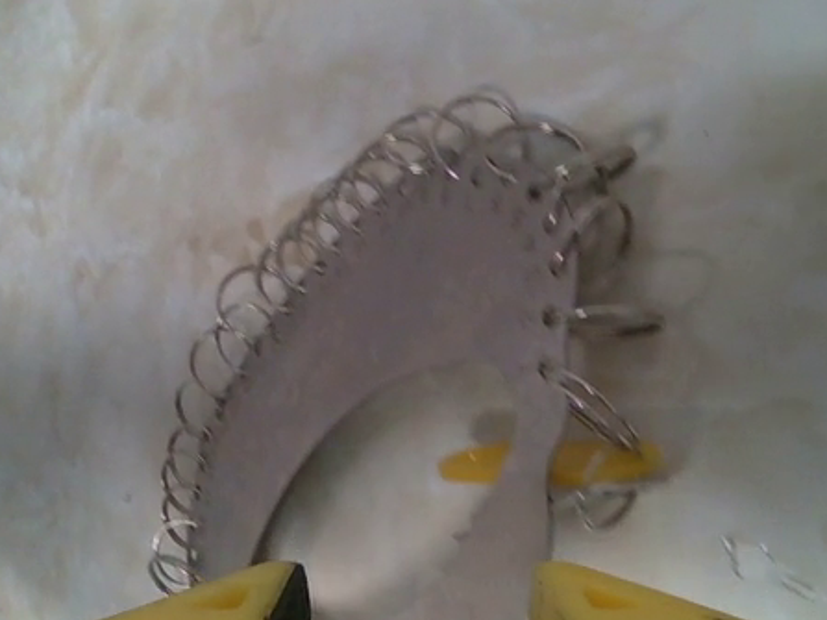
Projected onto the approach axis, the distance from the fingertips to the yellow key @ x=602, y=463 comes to 1.8 in.
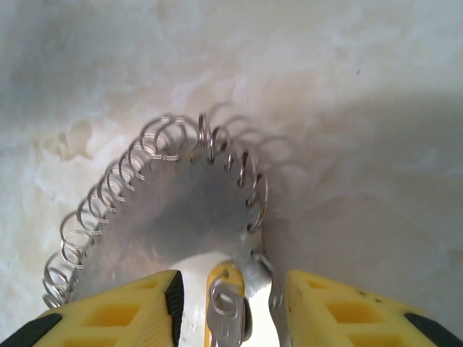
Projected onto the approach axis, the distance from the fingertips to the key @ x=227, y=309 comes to 0.6 in.
